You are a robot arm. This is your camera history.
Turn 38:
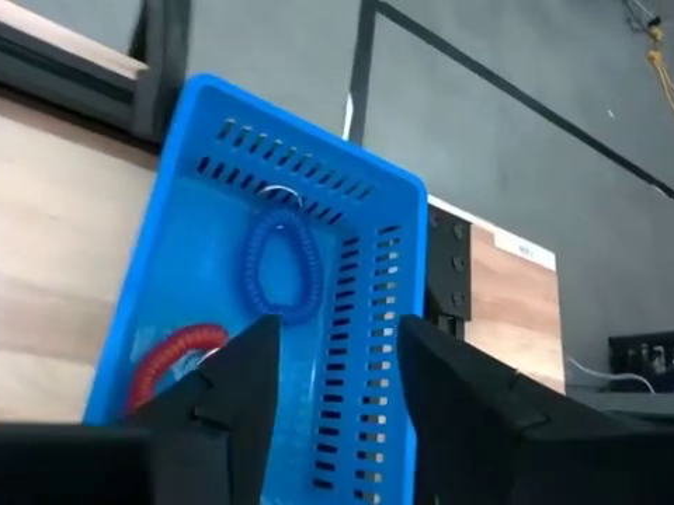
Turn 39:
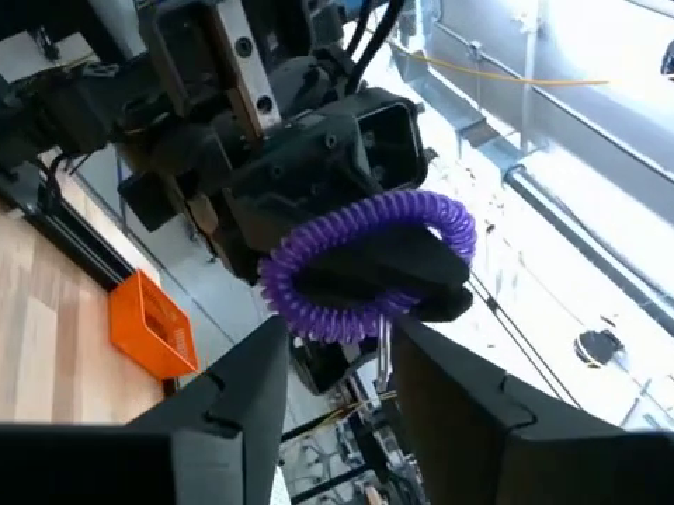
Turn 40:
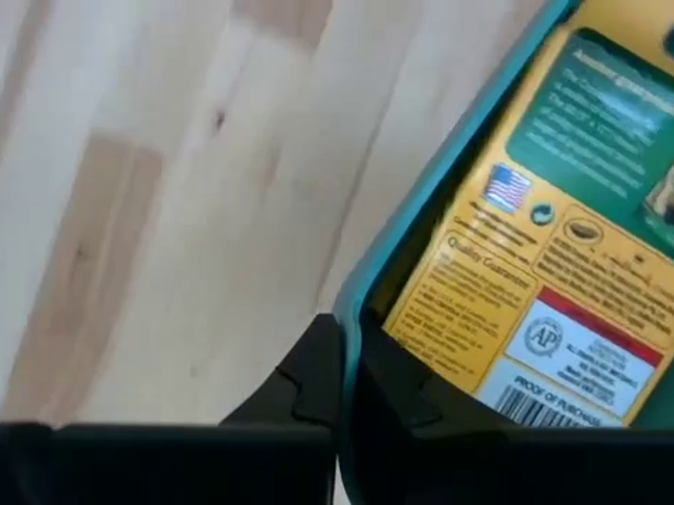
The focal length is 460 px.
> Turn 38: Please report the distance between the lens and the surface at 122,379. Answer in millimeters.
around 164 mm
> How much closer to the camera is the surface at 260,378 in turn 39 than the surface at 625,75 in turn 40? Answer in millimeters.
48 mm
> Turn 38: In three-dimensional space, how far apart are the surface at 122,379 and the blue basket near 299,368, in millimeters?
around 80 mm
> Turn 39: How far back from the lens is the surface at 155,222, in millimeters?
around 274 mm
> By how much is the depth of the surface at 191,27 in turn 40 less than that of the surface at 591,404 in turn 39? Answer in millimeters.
3456 mm
